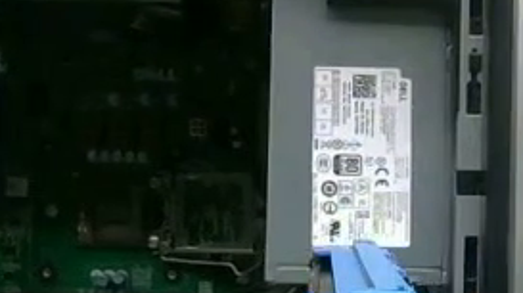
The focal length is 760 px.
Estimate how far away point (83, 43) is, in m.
0.46
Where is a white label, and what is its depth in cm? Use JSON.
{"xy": [361, 104], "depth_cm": 32.8}
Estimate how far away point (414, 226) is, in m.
0.33
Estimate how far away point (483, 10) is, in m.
0.32
